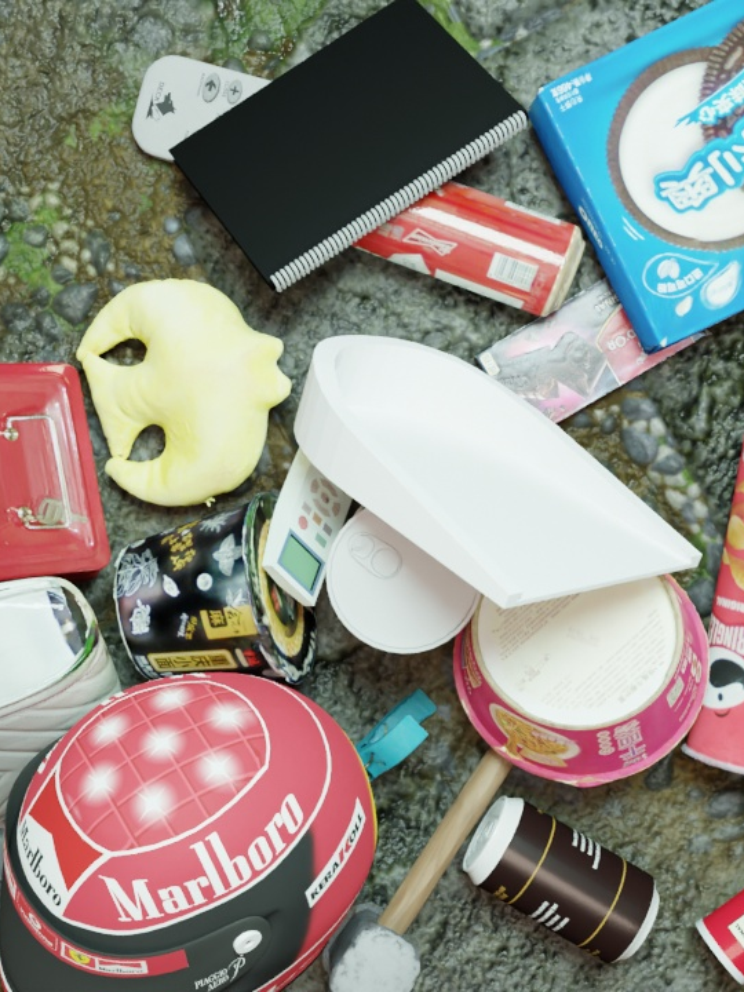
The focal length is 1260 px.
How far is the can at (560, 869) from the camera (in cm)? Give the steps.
Edges: (477, 827), (650, 931)
Physical span ≈ 14.7 cm
Apparent span = √((650 - 477)² + (931 - 827)²) = 202 px
Distance = focal length · physical span / apparent span = 1260 · 14.7 / 202 = 91.7 cm
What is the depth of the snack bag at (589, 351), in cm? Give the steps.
Edges: (478, 361), (701, 335)
Physical span ≈ 16.2 cm
Apparent span = √((701 - 478)² + (361 - 335)²) = 225 px
Distance = focal length · physical span / apparent span = 1260 · 16.2 / 225 = 90.7 cm
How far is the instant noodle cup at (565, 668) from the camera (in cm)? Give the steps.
Edges: (453, 676), (705, 676)
Physical span ≈ 17.2 cm
Apparent span = 705 - 453 = 252 px
Distance = focal length · physical span / apparent span = 1260 · 17.2 / 252 = 86.0 cm
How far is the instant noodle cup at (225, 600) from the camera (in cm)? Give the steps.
Edges: (116, 616), (313, 617)
Physical span ≈ 14.1 cm
Apparent span = √((313 - 116)² + (617 - 616)²) = 197 px
Distance = focal length · physical span / apparent span = 1260 · 14.1 / 197 = 90.2 cm
